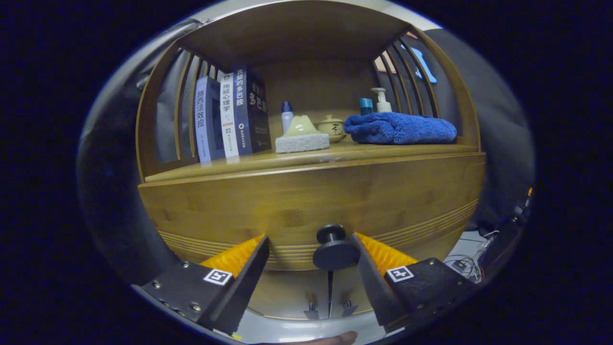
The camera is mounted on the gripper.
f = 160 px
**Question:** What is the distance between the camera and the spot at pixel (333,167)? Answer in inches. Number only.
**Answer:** 5.0

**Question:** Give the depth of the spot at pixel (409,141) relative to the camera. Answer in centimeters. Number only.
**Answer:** 17.6

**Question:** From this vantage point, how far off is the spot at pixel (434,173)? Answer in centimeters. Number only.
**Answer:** 13.4

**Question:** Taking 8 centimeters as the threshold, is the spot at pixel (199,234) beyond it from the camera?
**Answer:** yes

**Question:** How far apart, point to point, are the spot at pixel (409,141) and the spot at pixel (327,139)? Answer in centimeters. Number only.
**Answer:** 11.5

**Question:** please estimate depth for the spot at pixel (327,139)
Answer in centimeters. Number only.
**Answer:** 20.3

